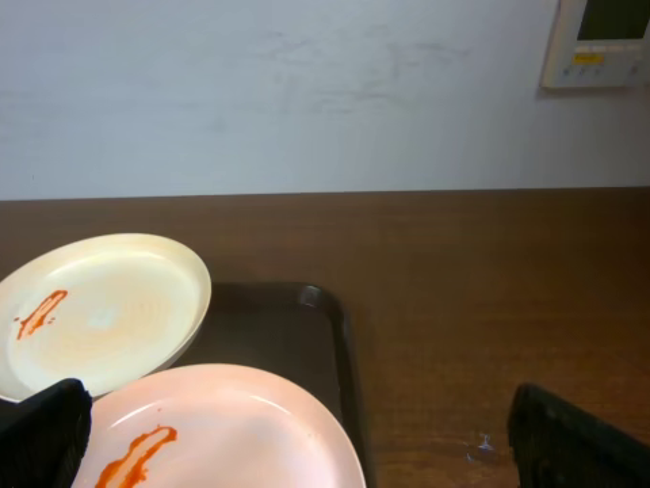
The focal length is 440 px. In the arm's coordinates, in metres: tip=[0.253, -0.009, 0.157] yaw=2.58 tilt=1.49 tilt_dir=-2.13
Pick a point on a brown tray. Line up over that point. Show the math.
Brown tray: pixel (272, 326)
Spot straight below the gripper: below the image
Error right in the image: about -0.026 m
Error up in the image: about 0.226 m
Image right, in the arm's axes = (cos(yaw), sin(yaw)) = (cos(2.58), sin(2.58)) = (-0.846, 0.533)
Image up, in the arm's axes = (-sin(yaw), cos(yaw)) = (-0.533, -0.846)
Move = error right * image right + error up * image up = -0.026 * (-0.846, 0.533) + 0.226 * (-0.533, -0.846) = (-0.098, -0.205) m
Target = tip + move = (0.253, -0.009) + (-0.098, -0.205) = (0.155, -0.214) m
Length of the move = sqrt((-0.098)^2 + (-0.205)^2) = 0.227 m
Lined up to begin with (within 0.02 m)? 0.227 >= 0.02, so no
